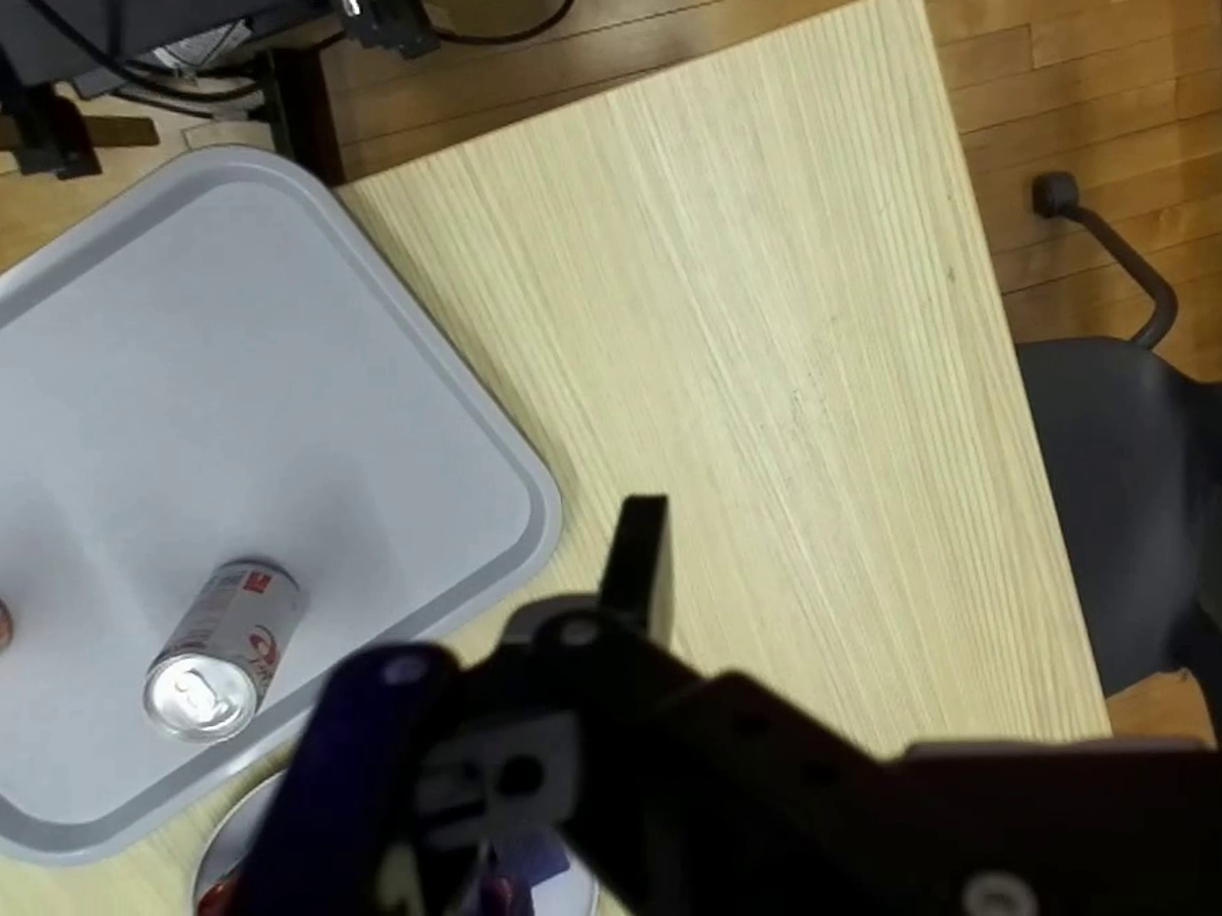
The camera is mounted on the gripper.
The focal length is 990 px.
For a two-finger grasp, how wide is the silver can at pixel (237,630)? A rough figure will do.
Roughly 2 in.

